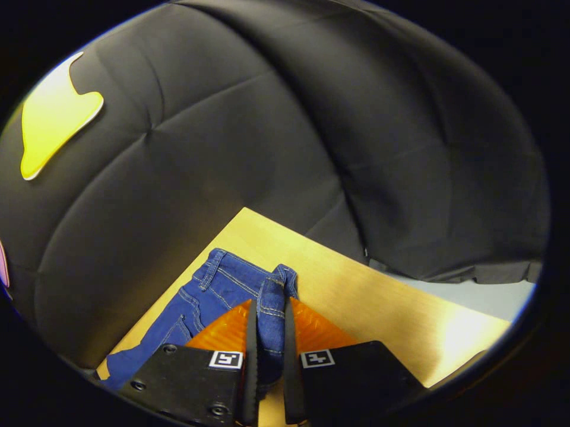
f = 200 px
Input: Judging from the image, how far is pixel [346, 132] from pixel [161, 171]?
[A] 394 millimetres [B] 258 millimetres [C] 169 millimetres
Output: A
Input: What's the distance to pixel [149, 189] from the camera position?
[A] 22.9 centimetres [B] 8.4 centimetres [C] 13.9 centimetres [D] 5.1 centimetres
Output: A
